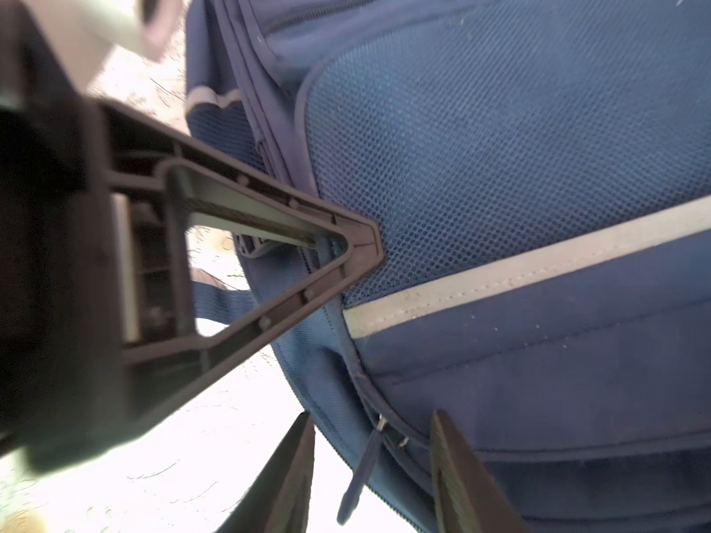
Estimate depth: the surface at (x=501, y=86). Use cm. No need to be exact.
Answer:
11 centimetres
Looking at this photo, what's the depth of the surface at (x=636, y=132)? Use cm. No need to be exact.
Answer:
9 centimetres
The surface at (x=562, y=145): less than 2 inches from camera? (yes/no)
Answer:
no
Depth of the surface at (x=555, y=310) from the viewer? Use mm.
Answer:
91 millimetres
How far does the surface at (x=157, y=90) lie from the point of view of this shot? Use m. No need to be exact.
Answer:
0.26 metres
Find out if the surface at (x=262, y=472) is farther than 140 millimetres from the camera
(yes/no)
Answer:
no
